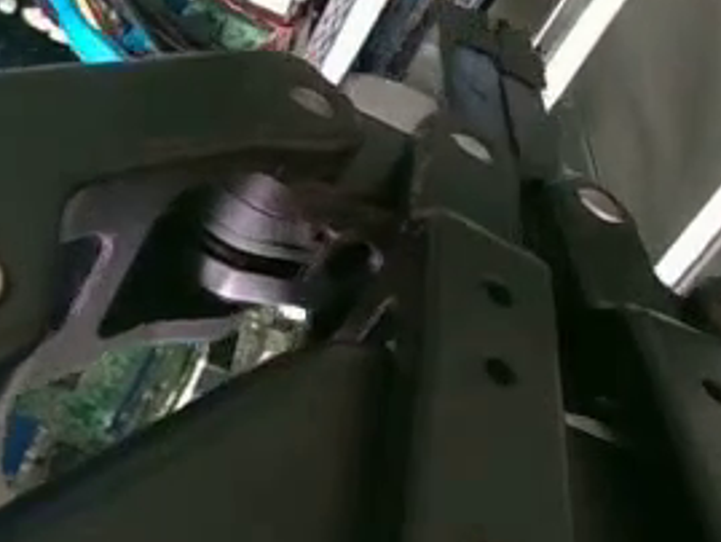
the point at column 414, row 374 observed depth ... 0.081 meters
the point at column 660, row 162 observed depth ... 0.286 meters
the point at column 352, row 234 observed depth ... 0.114 meters
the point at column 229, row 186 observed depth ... 0.105 meters
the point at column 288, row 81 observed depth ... 0.114 meters
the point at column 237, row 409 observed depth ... 0.079 meters
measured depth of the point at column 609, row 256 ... 0.121 meters
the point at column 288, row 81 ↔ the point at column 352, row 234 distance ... 0.018 meters
